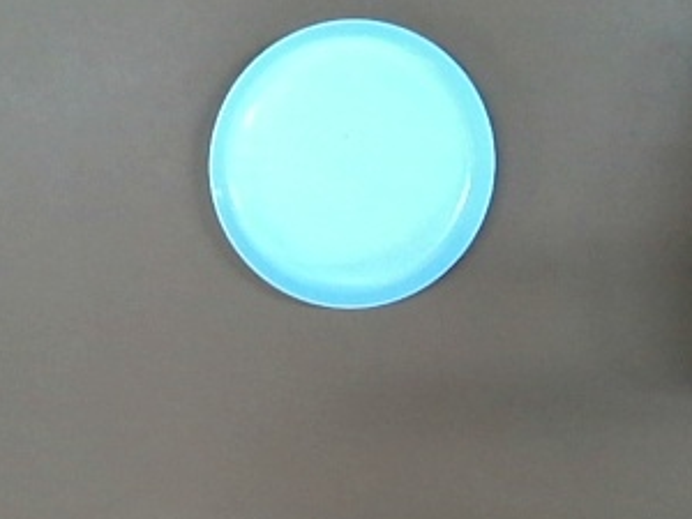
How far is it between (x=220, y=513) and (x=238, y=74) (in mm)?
307

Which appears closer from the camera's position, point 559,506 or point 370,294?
point 370,294

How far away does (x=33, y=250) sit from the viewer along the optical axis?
60.1 cm

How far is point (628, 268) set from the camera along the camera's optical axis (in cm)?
62.8

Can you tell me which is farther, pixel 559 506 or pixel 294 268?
pixel 559 506

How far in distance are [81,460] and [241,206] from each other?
0.707ft

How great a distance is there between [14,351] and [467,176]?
0.333m

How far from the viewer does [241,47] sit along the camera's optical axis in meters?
0.594

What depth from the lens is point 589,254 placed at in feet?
2.051

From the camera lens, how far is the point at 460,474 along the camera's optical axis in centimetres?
63.8

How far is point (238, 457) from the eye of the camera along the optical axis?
24.69 inches

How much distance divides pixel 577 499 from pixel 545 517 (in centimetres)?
2.7

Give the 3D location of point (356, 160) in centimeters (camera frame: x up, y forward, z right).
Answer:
(6.5, 60.2, 0.6)

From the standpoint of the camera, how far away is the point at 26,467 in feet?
2.030

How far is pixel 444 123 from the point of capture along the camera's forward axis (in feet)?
1.968

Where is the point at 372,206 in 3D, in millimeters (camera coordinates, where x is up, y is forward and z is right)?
(35, 606, 17)

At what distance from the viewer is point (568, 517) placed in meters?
0.647

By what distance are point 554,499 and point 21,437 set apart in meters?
0.385

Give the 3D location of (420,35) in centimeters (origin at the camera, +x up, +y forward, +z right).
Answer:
(14.5, 60.1, 4.8)

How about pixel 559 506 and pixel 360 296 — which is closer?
pixel 360 296

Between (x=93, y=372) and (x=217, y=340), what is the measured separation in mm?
91
